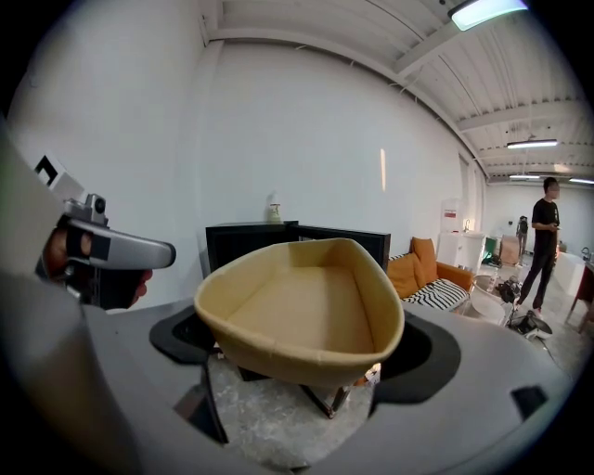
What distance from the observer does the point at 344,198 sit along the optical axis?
41.18 inches

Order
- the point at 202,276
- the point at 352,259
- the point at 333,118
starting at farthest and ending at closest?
the point at 333,118, the point at 202,276, the point at 352,259

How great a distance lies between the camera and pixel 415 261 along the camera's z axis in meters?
1.148

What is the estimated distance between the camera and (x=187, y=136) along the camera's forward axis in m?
0.671

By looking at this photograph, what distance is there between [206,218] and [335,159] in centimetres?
101.6

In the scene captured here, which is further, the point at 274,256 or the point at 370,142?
the point at 370,142

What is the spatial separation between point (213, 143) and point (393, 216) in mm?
1623

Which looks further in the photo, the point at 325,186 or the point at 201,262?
the point at 325,186

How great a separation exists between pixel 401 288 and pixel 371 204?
0.763 m

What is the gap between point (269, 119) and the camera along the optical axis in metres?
0.827

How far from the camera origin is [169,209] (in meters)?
0.660

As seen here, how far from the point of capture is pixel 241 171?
83.8 cm

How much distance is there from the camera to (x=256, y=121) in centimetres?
80.9

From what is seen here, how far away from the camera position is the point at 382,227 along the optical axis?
118.3cm

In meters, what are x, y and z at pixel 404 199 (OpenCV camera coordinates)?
(1.106, -0.339, 1.226)

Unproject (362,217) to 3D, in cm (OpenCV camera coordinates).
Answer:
(54.7, -12.7, 110.9)

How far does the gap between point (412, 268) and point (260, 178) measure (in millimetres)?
1534

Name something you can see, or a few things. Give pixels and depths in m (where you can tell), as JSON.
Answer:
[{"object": "person", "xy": [547, 244]}, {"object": "container", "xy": [306, 307]}, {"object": "fridge", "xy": [243, 244], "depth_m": 0.619}]
